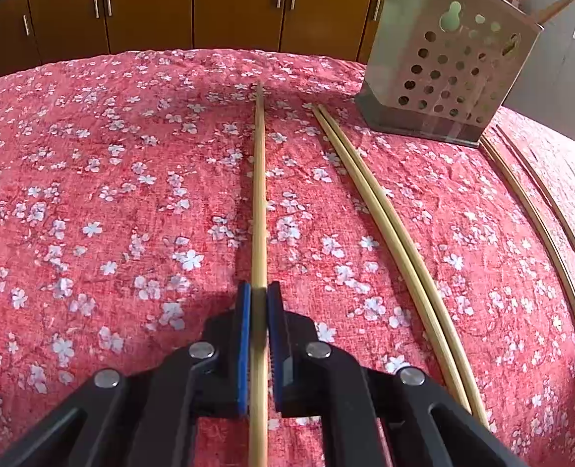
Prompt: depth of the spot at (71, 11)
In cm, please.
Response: Roughly 77.5 cm

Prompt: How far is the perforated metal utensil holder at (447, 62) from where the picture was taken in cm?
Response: Roughly 18.1 cm

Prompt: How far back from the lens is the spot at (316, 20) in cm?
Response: Roughly 108.8 cm

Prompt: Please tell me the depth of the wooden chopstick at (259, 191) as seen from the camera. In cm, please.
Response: Roughly 16.4 cm

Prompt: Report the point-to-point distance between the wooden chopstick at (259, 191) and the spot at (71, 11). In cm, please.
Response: Roughly 139.8 cm

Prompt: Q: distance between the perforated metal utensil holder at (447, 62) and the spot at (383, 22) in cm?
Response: Roughly 5.9 cm

